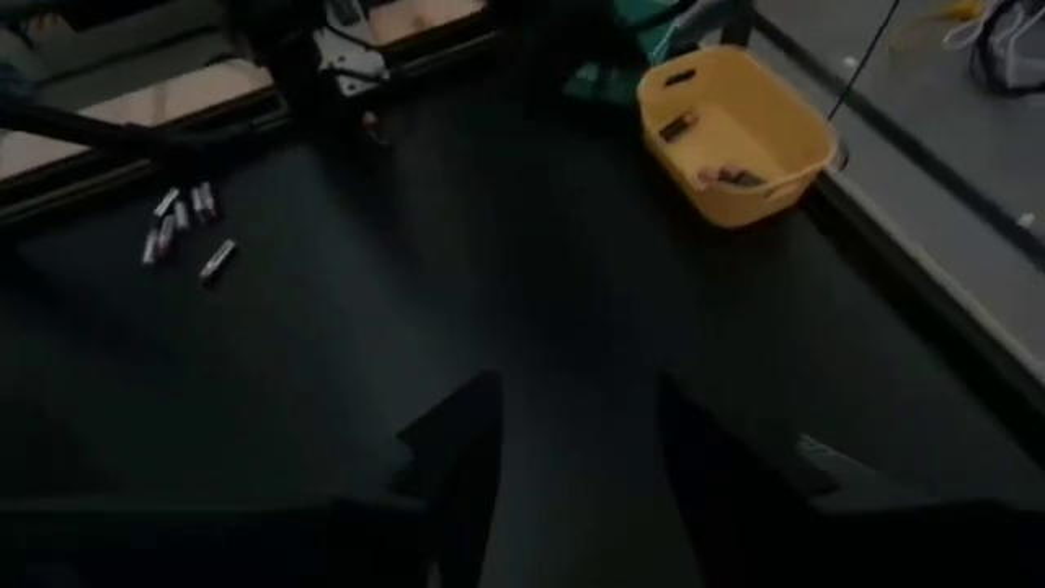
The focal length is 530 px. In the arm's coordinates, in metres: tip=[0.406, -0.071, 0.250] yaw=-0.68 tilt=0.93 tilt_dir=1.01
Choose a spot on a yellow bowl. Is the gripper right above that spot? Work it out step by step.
Yellow bowl: at (735, 113)
Going straight down, the gripper lands at: (605, 544)
Gap right in the picture ~ 0.144 m
Gap up in the picture ~ 0.350 m
Picture right, in the arm's axes = (cos(yaw), sin(yaw)) = (cos(-0.68), sin(-0.68)) = (0.778, -0.629)
Picture up, in the arm's axes = (-sin(yaw), cos(yaw)) = (0.629, 0.778)
Move = gap right * picture right + gap up * picture up = 0.144 * (0.778, -0.629) + 0.350 * (0.629, 0.778) = (0.332, 0.182) m
New position = tip + move = (0.406, -0.071) + (0.332, 0.182) = (0.738, 0.111) m
Length of the move = sqrt(0.332**2 + 0.182**2) = 0.379 m
Lined up (within 0.02 m)? 0.379 >= 0.02, so no
